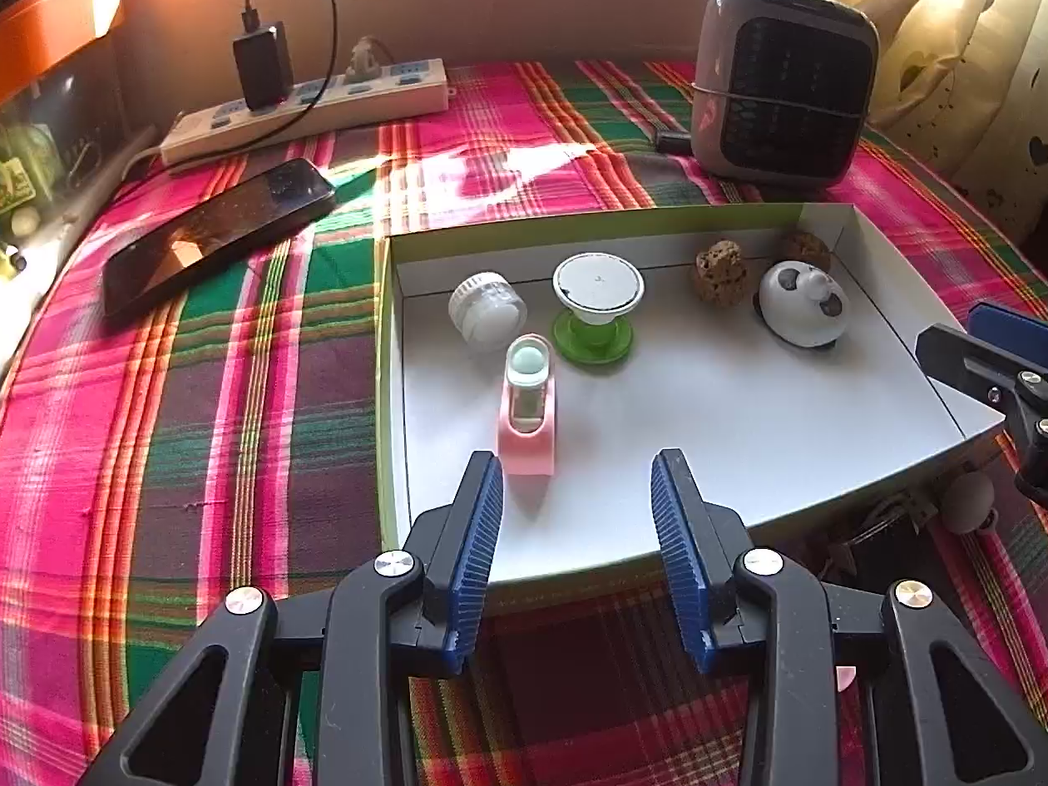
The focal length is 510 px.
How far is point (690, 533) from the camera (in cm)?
8.5
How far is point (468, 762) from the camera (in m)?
0.104
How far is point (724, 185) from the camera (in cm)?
30.9
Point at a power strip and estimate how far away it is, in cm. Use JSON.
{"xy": [410, 89], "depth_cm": 34.9}
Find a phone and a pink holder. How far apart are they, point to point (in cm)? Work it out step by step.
Phone: pixel (272, 205), depth ≈ 25.6 cm
Pink holder: pixel (526, 446), depth ≈ 15.5 cm
Offset in the image plane ≈ 19.5 cm
Depth offset = 25.6 - 15.5 = 10.1 cm
Distance = √(offset in the image plane² + depth offset²) = √(19.5² + 10.1²) = 22.0 cm
